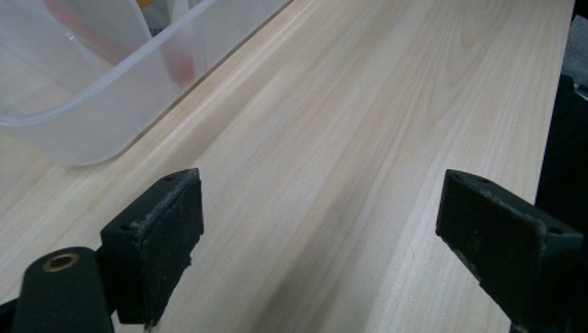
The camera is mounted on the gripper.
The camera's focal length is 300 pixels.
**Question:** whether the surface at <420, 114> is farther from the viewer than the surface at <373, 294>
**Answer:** yes

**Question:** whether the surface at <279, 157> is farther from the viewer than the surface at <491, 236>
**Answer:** yes

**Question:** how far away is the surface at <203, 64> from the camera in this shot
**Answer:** about 158 mm

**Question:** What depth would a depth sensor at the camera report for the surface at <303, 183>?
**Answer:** about 158 mm

